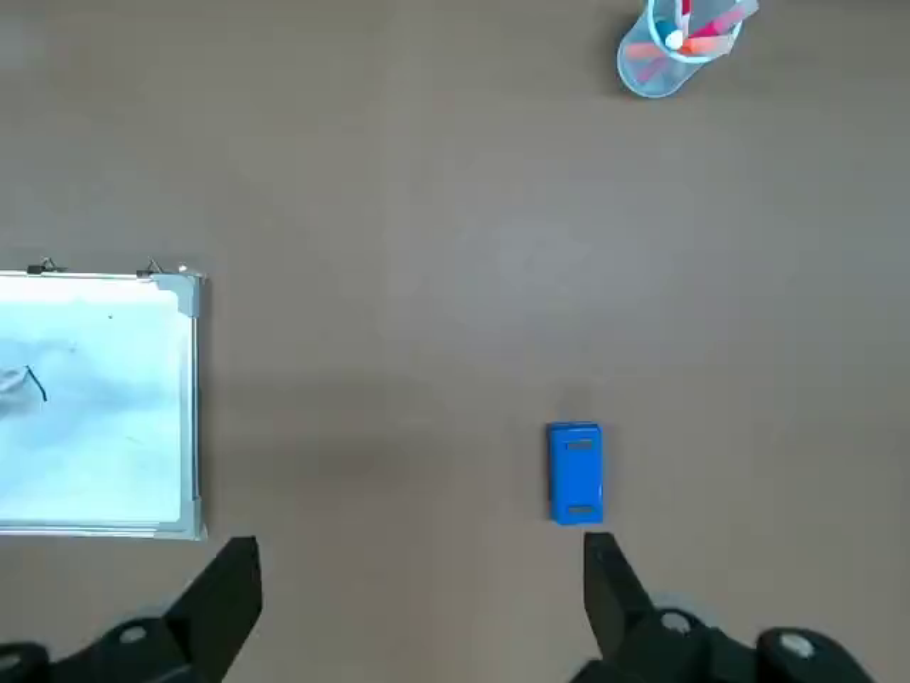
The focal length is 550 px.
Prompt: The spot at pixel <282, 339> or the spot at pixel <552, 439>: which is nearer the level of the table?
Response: The spot at pixel <282, 339>

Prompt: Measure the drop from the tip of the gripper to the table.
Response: 46.6 cm

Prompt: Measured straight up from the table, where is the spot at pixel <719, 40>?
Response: 9.5 cm

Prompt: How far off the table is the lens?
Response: 61.8 cm

